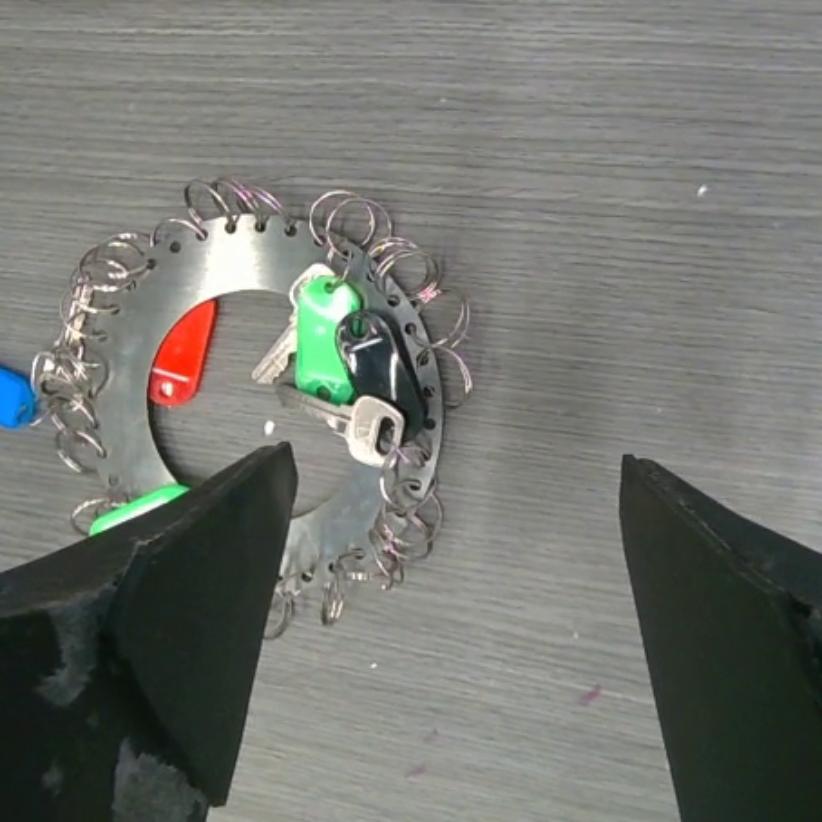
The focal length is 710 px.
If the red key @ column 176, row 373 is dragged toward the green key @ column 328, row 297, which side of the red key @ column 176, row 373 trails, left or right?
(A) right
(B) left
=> (B)
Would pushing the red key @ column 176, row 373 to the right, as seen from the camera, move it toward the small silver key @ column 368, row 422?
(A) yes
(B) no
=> (A)
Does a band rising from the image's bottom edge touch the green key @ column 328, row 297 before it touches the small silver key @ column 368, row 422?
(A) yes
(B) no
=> (B)
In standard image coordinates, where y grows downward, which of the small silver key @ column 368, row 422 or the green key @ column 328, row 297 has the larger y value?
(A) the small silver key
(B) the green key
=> (A)
